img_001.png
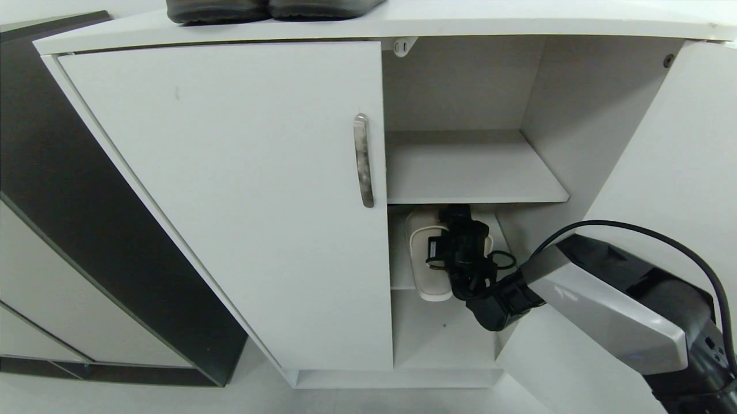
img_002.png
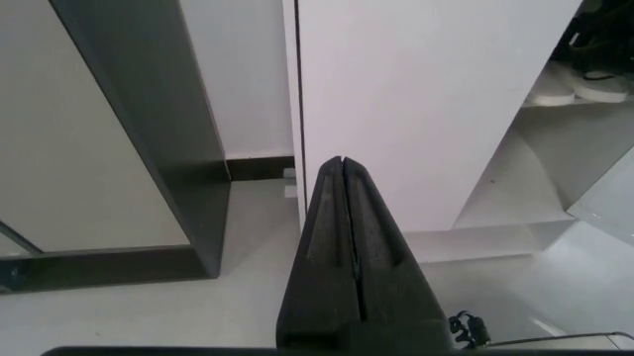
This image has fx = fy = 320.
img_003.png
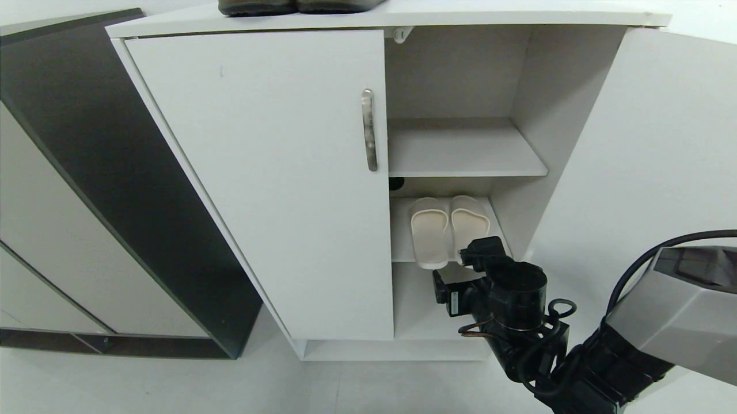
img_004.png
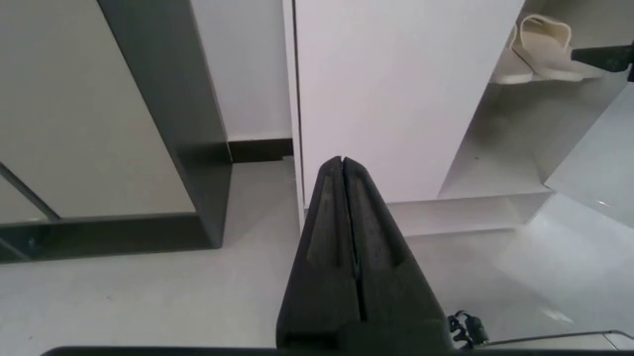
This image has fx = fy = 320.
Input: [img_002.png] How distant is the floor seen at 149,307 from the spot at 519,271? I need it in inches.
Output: 28.7in
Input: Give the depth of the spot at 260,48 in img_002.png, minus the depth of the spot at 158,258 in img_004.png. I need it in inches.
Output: -3.8in
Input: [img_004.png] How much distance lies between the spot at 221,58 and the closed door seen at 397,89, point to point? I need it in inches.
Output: 15.9in
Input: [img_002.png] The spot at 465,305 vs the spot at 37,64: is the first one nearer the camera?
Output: No
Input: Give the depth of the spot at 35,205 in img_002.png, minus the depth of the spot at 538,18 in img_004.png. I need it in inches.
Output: -3.5in
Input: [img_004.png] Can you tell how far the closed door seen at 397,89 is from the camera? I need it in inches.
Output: 16.2in
